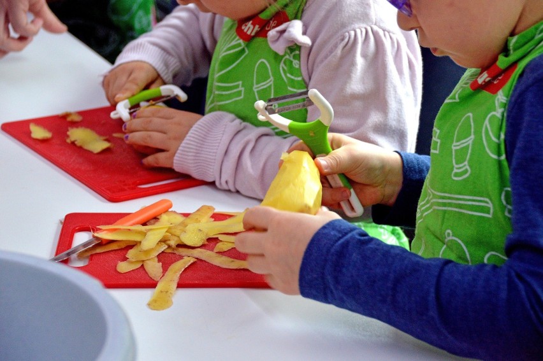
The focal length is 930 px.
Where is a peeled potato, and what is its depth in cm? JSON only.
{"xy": [296, 185], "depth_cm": 101.0}
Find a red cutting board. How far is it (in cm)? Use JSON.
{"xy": [139, 274], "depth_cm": 101.5}
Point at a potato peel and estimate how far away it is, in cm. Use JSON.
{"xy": [168, 285], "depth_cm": 99.4}
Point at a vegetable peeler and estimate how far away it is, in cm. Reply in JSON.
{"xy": [309, 134], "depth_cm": 110.2}
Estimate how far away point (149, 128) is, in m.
1.336
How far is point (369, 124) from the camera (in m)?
1.212
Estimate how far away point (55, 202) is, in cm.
117.7
